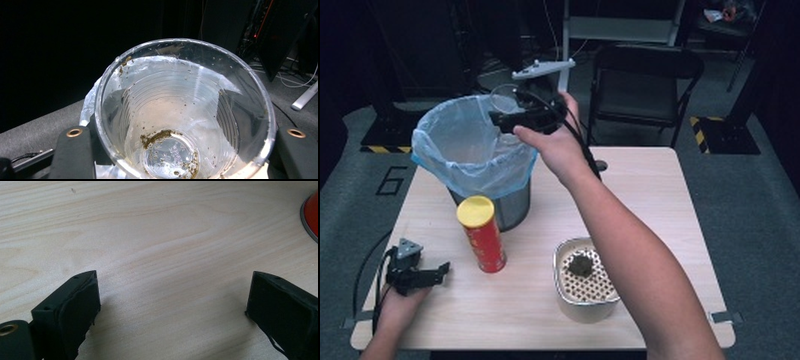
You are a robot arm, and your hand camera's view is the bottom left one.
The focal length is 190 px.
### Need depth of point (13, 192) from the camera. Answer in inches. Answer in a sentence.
Point (13, 192) has a depth from the camera of 5.8in.

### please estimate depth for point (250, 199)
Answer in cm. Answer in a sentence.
Relative to the camera, point (250, 199) sits at a depth of 14.4cm.

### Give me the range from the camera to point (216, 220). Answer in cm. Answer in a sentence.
Along the camera's viewing axis, point (216, 220) is 13.3cm out.

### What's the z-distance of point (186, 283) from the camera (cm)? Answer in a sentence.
From the lens, point (186, 283) is about 10.8cm away.

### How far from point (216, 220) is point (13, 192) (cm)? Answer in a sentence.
Taking depth into account, point (13, 192) and point (216, 220) are 16.0cm apart.

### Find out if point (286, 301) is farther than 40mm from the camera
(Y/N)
Y.

